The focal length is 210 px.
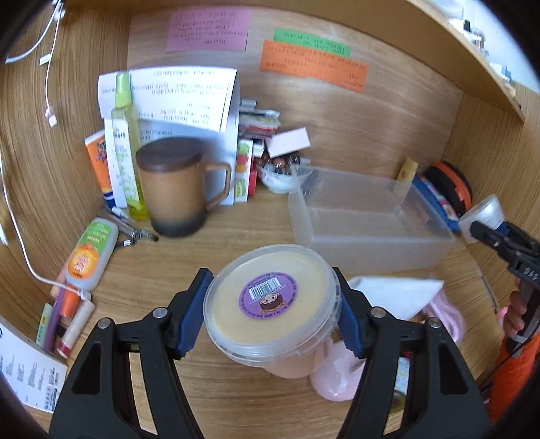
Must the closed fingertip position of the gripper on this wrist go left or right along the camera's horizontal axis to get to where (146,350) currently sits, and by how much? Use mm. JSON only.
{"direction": "left", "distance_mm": 41}

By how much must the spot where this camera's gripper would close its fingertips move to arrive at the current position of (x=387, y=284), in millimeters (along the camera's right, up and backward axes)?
(100, -21, -17)

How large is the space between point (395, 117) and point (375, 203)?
0.699 ft

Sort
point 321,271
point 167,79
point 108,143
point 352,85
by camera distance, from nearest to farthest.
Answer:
point 321,271 → point 167,79 → point 108,143 → point 352,85

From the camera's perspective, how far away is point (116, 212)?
276mm

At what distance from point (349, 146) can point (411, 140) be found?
7.01 inches

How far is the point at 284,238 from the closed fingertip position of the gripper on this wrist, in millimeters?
173

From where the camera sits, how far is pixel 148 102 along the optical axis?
0.196m

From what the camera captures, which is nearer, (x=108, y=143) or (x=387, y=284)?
(x=387, y=284)

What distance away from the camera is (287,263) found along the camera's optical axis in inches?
4.13

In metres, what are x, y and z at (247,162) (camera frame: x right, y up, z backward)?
(-0.034, 0.085, -0.308)

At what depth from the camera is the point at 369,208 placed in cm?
37.7

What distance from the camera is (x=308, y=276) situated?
0.095 meters

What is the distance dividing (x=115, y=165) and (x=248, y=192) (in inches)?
9.02

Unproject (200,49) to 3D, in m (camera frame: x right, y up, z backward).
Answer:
(-0.124, 0.301, -0.264)

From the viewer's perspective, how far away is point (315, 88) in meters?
0.331

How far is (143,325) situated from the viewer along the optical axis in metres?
0.062

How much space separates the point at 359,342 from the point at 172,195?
23.6 centimetres

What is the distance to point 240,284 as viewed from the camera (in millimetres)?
99

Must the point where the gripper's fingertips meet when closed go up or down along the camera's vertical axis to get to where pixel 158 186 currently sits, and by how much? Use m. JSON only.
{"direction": "up", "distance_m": 0.072}

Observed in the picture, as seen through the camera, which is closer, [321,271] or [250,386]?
[321,271]

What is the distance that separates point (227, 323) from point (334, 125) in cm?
41.1

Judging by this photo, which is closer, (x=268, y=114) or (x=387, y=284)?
(x=387, y=284)

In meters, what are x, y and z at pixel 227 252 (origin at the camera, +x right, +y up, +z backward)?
(-0.055, -0.045, -0.268)

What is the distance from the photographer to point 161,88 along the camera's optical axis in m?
0.184

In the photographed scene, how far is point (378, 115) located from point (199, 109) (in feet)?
1.208

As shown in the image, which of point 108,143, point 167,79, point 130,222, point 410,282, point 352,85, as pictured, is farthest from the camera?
point 352,85
